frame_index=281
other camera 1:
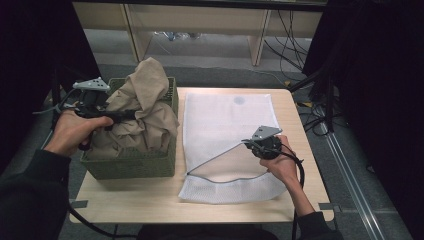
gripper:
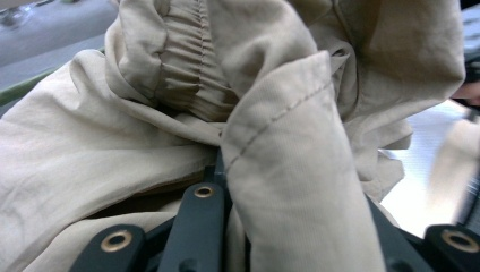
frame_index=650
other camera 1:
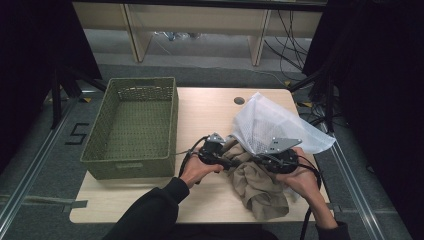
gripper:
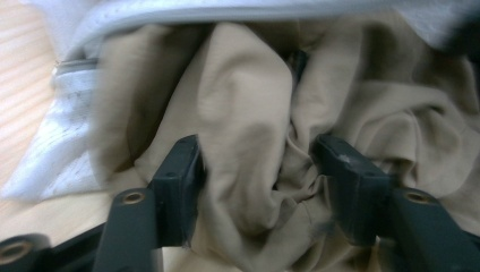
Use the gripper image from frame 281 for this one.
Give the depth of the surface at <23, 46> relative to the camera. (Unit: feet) 5.0 feet.
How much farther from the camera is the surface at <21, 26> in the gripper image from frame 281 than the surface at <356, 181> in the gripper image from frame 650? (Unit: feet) 5.2 feet.
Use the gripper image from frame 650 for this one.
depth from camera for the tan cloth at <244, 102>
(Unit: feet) 0.3 feet.
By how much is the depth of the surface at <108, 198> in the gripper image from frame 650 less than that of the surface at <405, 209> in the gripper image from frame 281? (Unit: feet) 0.9 feet.
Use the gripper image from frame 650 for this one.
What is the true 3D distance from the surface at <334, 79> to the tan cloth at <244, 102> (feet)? 0.1 feet.
